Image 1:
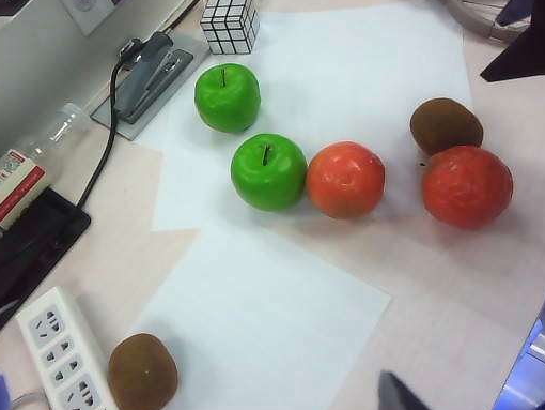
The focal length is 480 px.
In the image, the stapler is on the left.
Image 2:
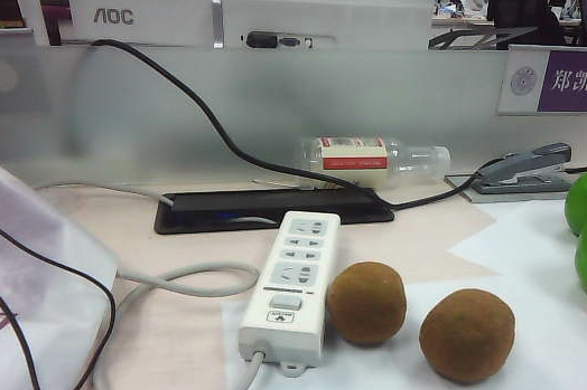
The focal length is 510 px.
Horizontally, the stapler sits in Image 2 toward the right.
